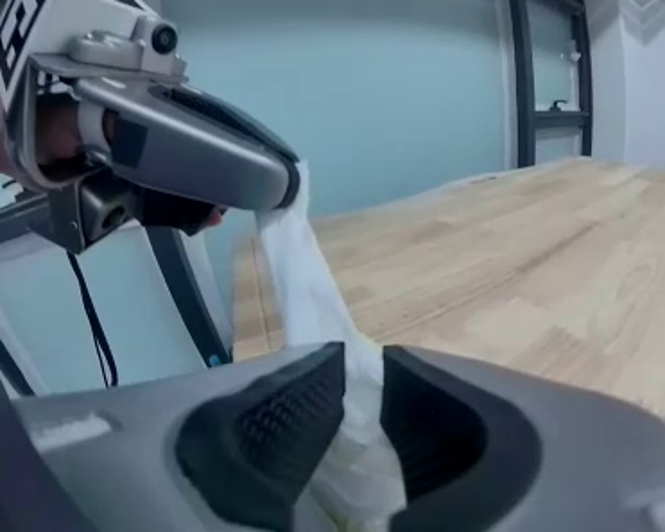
Prompt: How far into the scene is the table at column 569, row 282, counting from the camera, in centimeters? Just the number.
Response: 26.0

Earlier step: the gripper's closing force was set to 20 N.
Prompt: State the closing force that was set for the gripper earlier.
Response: The closing force was set to 20 N.

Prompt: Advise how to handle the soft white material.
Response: Grip gently and avoid tearing it.

Prompt: How far does the camera sit from the surface at column 583, row 54, in centimeters? Just the number.
Response: 105.4

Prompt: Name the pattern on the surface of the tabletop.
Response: Wood grain in joined strips.

Prompt: The wipe at column 307, row 282 is how far from the camera, in centimeters? Just the number.
Response: 12.2

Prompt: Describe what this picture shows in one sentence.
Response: Two grey grippers, one in the foreground and one at the upper left, are holding a soft white material beside a wooden tabletop in a room with pale blue walls.

